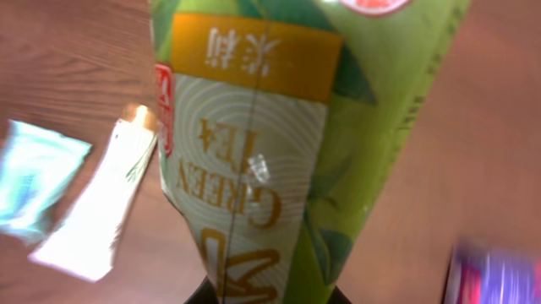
### Is the spot at pixel column 276, row 105 located more distant from the camera compared to the spot at pixel column 459, row 114? (Y/N)
N.

### what is distance of the spot at pixel column 35, row 222 to the camera
In inches, please. Number only.
12.1

### Depth estimate for the spot at pixel column 221, row 174, please. In inches, please. Number only.
2.4

### Is the spot at pixel column 513, row 252 more distant from the camera than 10 inches? (Y/N)
Y.

### I'd like the distance from the camera to the spot at pixel column 43, row 93. In inches, please. Number only.
13.5

